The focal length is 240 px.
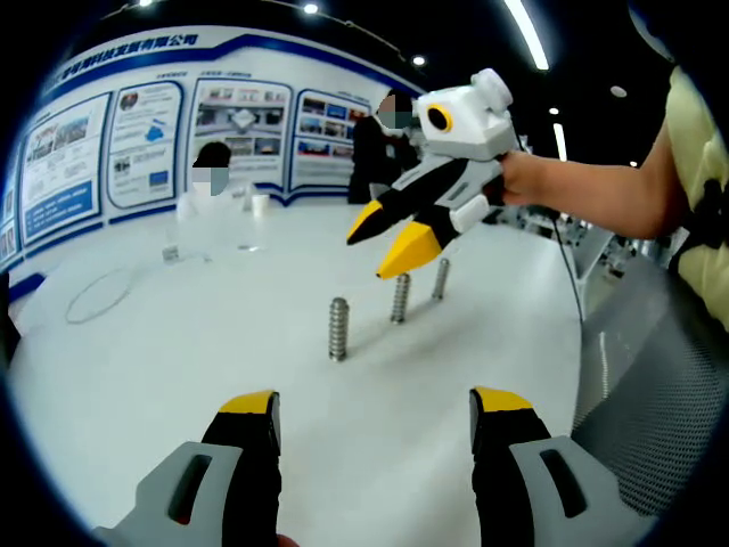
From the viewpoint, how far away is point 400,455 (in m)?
0.125

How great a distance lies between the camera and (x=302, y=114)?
1926mm

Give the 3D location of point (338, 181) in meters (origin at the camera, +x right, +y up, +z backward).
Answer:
(-0.346, 1.105, -2.566)

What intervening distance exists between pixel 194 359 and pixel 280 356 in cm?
8.8

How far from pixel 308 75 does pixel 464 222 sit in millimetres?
2646

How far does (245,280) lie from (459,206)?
312 millimetres

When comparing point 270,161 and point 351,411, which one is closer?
point 351,411

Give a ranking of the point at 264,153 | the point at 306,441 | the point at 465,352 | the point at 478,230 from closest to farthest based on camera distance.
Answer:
the point at 306,441, the point at 465,352, the point at 478,230, the point at 264,153

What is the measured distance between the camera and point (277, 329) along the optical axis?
0.237 metres

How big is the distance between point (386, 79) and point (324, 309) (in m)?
3.277

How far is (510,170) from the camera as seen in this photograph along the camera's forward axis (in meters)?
0.172

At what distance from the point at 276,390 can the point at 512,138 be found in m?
0.287

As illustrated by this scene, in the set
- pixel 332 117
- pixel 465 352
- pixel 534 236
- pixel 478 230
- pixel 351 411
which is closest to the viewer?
pixel 351 411

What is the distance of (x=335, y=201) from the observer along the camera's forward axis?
2.640 meters

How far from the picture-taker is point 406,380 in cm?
19.0

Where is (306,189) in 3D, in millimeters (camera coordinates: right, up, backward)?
(-657, 942, -2360)

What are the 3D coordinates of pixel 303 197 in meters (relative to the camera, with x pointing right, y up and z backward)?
(-0.693, 0.859, -2.375)

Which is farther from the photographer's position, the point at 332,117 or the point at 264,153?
the point at 332,117

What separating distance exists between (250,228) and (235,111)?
1.762 m

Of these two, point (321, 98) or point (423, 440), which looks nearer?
point (423, 440)

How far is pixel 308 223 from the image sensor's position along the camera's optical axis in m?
0.748

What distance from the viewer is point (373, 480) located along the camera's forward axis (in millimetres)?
106

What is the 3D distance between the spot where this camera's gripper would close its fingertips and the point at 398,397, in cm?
6.9

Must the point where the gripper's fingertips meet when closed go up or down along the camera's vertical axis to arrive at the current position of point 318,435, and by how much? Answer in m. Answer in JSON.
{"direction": "down", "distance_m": 0.045}

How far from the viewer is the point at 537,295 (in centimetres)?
38.0

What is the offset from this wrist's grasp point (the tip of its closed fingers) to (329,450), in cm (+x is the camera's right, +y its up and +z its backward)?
(-2.9, -5.1, -0.9)

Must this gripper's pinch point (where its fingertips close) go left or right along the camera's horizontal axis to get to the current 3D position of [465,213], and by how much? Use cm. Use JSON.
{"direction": "right", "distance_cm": 6.4}
